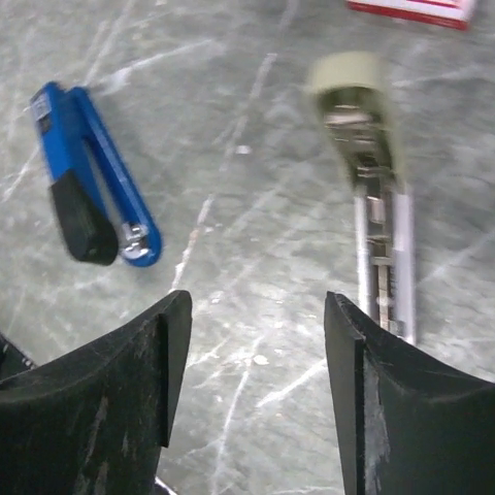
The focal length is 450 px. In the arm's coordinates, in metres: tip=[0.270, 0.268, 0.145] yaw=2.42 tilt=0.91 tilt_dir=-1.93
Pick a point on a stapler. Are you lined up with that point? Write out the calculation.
Stapler: pixel (75, 138)
Spot straight below the gripper: (358, 269)
Offset right in the image: about -0.195 m
Offset up in the image: about 0.088 m
Image right, in the arm's axes = (cos(yaw), sin(yaw)) = (cos(2.42), sin(2.42)) = (-0.751, 0.661)
Image up, in the arm's axes = (-sin(yaw), cos(yaw)) = (-0.661, -0.751)
Move = offset right * image right + offset up * image up = -0.195 * (-0.751, 0.661) + 0.088 * (-0.661, -0.751) = (0.088, -0.195) m
New position = tip + move = (0.270, 0.268) + (0.088, -0.195) = (0.358, 0.073) m
Length of the move = sqrt(0.088^2 + (-0.195)^2) = 0.214 m
Lined up (within 0.02 m)? 0.214 >= 0.02, so no
